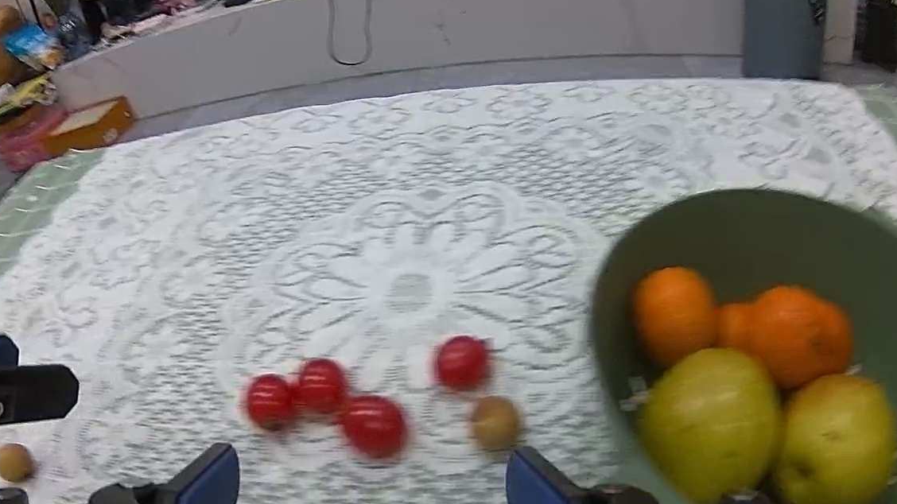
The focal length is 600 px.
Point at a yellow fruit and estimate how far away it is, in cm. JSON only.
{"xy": [712, 416], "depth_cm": 20.0}
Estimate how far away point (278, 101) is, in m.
1.788
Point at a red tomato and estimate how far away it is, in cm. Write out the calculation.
Location: (372, 420)
Edge pixels: (342, 426), (406, 426)
Size in the image = 406 − 342 = 64 px
Physical size ≈ 3.2 cm
Distance = focal length × physical size / size in the image = 600 × 3.2 / 64 = 30.0 cm
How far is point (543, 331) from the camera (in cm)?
33.0
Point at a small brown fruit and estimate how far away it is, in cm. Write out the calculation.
Location: (495, 420)
Edge pixels: (497, 397), (497, 451)
Size in the image = 451 − 397 = 54 px
Physical size ≈ 2.6 cm
Distance = focal length × physical size / size in the image = 600 × 2.6 / 54 = 28.9 cm
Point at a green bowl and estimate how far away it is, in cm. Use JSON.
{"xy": [751, 241], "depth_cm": 26.0}
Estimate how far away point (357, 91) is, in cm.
169.7
